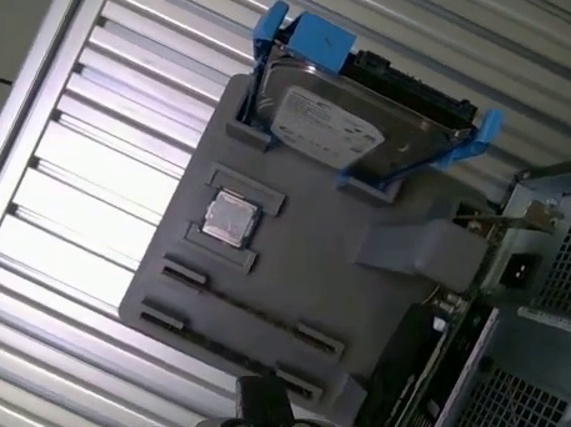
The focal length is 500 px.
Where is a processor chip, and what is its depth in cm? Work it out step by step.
Pixel: (231, 216)
Edge pixels: (208, 207), (252, 230)
Size in pixels = sqrt((252 - 208)^2 + (230 - 207)^2) = 50 px
Actual size: about 3.6 cm
Depth = focal length * actual size / size in pixels = 500 * 3.6 / 50 = 36.0 cm
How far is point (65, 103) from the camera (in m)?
0.372
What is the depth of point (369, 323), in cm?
36.9
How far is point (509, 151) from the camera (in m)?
0.378
